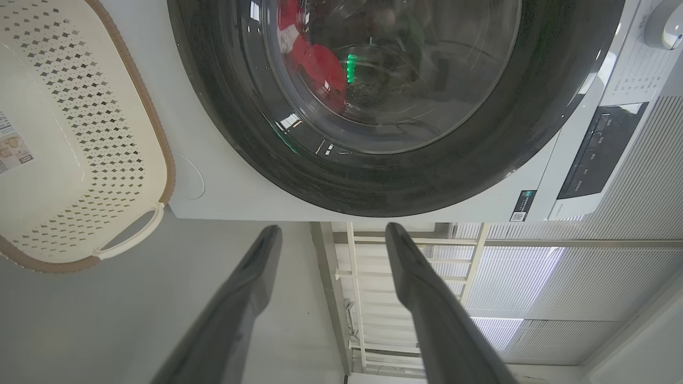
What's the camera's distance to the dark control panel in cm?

34.8

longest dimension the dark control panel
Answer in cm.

13.8

